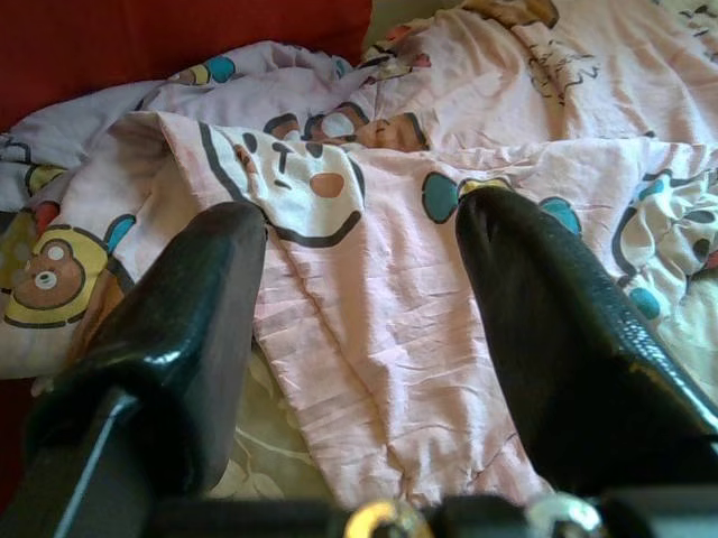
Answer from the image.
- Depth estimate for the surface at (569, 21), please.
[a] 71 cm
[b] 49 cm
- a
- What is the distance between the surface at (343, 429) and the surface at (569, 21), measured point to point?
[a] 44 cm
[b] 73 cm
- b
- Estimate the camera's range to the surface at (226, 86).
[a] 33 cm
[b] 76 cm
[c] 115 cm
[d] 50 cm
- d
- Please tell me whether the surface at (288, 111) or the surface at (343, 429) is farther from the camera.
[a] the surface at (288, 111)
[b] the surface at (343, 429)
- a
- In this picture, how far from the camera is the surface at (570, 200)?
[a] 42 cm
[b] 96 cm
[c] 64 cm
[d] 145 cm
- a
